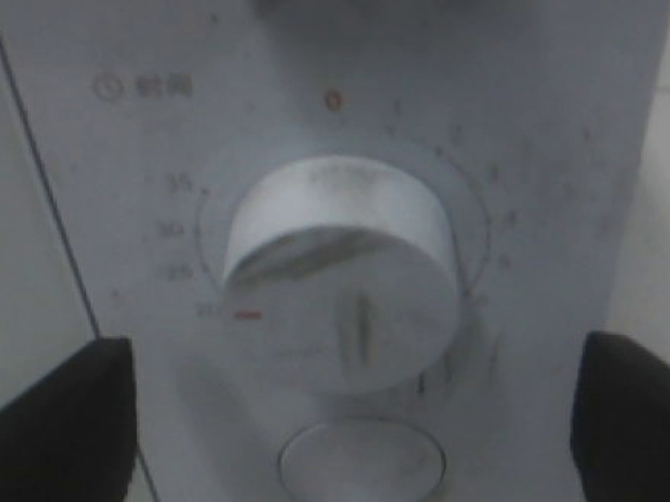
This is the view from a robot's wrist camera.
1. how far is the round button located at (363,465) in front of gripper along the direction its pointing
Something like 1.2in.
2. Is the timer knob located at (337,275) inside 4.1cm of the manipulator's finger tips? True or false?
true
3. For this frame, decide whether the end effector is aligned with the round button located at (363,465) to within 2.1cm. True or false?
false
